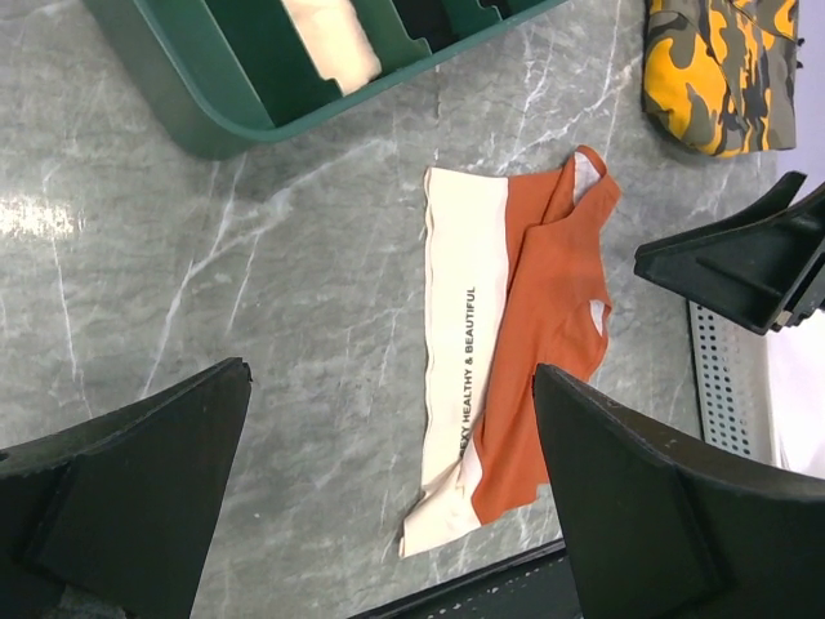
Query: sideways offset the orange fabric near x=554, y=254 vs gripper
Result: Right: 123 millimeters
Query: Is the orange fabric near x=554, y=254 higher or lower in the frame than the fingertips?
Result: Higher
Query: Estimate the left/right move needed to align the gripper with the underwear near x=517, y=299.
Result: Right: 88 millimeters
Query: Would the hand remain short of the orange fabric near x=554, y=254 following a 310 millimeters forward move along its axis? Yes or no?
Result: No
